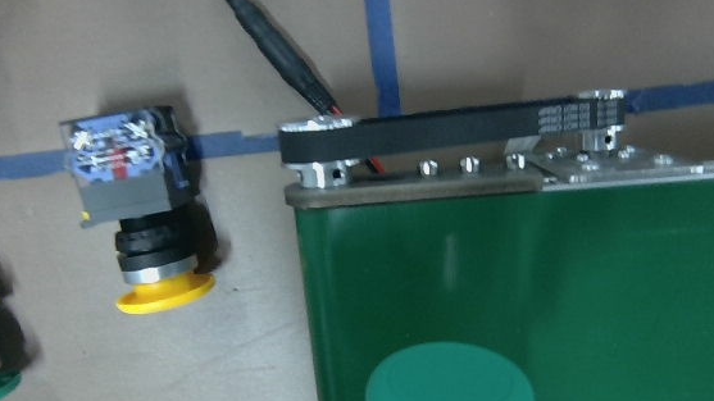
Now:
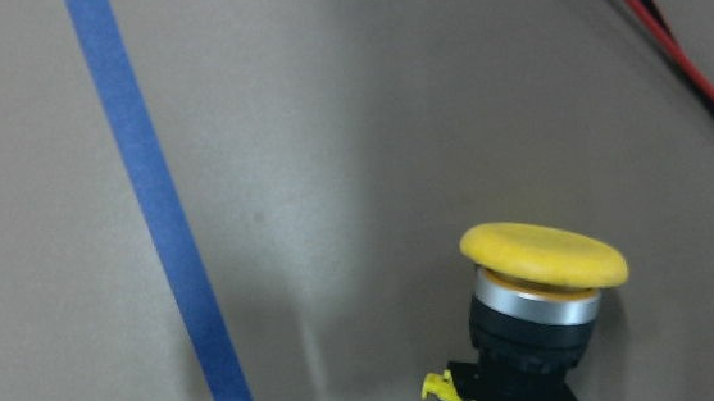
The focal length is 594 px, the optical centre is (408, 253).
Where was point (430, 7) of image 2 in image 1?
out of view
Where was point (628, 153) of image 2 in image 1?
out of view
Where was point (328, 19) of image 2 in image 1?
out of view
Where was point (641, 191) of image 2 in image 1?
out of view
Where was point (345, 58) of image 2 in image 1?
out of view
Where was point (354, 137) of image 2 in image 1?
out of view
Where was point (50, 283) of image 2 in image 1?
out of view
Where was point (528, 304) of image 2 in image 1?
out of view
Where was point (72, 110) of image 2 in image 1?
out of view
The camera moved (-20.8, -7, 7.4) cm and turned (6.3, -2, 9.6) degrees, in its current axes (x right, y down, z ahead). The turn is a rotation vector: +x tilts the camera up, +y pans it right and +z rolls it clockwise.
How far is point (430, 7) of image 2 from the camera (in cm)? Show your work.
Match in image 1: out of view, so can't triangulate
Depth ≈ 14.8 cm
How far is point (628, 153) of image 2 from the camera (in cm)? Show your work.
Match in image 1: out of view, so can't triangulate
Depth ≈ 15.8 cm
